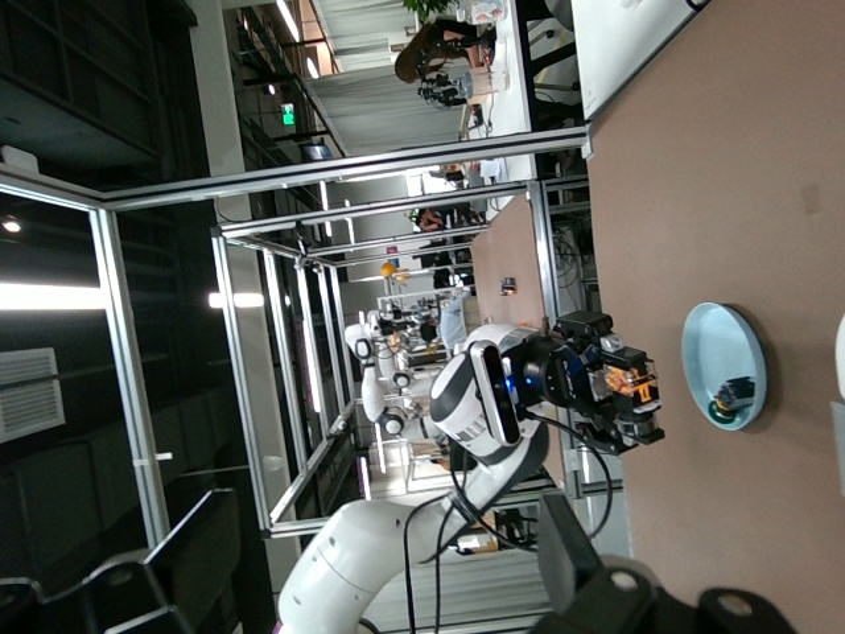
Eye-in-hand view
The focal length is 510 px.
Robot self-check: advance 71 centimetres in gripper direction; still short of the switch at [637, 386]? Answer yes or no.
no

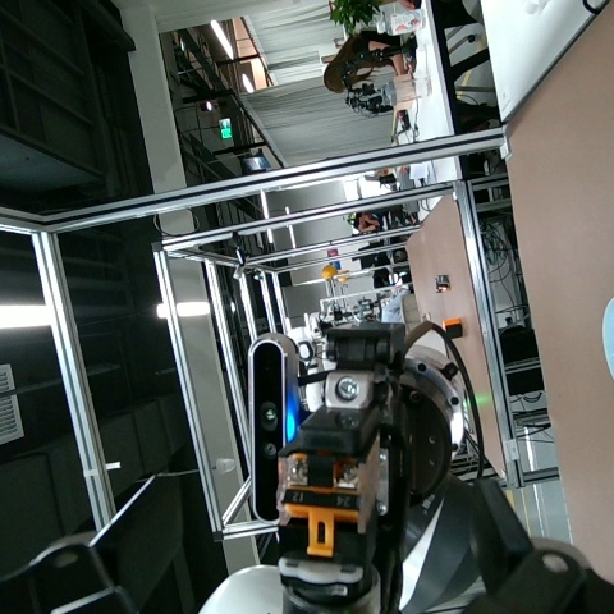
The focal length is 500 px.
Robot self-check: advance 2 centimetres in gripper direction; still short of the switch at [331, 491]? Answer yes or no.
yes

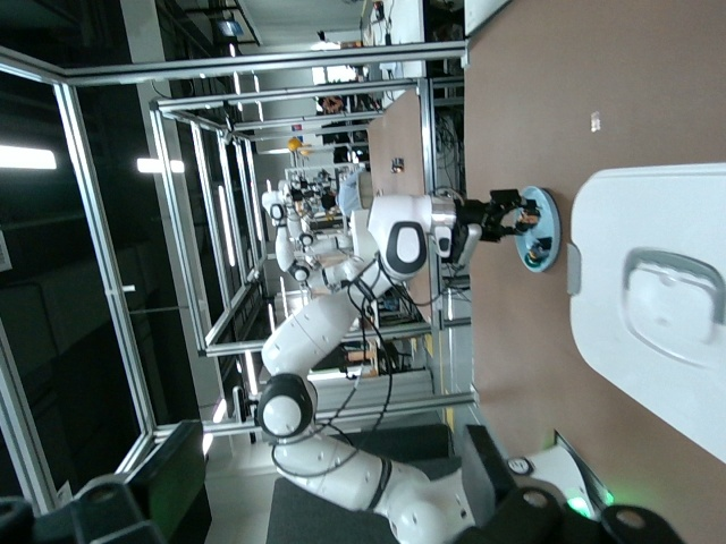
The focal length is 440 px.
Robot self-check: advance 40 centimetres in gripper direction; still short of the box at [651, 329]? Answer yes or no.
no

